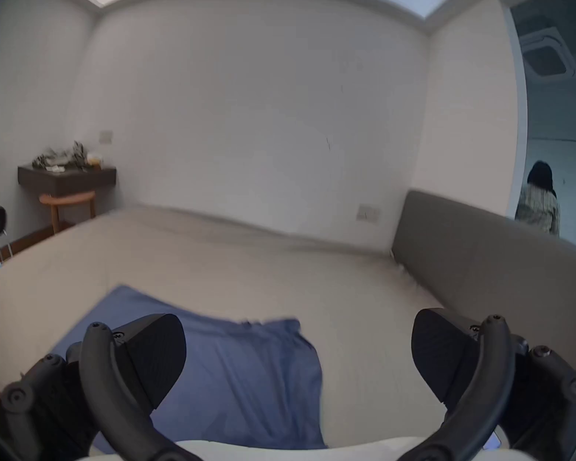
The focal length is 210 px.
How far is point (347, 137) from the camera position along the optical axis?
1.270 m

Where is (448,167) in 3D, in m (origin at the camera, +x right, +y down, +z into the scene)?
(0.955, -0.357, 0.965)

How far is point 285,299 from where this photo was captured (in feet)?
2.519

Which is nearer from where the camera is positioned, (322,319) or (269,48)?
(322,319)

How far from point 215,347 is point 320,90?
146.0 cm

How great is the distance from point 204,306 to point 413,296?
3.122 feet

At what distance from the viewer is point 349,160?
1.317m

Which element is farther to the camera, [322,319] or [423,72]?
[423,72]

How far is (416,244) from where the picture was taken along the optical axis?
3.774ft

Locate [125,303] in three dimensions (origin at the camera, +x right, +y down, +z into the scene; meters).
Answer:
(-0.510, 0.239, 0.509)

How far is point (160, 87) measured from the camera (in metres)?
1.112

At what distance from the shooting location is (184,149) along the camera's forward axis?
4.181 feet

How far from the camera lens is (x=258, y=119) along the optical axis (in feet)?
4.023

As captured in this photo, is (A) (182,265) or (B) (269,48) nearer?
(A) (182,265)

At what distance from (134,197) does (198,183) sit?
606 millimetres

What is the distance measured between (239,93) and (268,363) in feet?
4.724

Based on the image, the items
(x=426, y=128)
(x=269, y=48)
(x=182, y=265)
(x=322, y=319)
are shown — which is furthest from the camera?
(x=426, y=128)

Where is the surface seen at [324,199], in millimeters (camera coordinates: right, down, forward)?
(249, -212, 1398)

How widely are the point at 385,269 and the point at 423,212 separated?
16.86 inches

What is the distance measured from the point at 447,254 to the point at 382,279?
0.374 m

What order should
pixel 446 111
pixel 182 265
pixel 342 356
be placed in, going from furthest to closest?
pixel 446 111 → pixel 182 265 → pixel 342 356

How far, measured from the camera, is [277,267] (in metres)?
0.998

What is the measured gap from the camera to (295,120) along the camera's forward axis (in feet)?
4.041
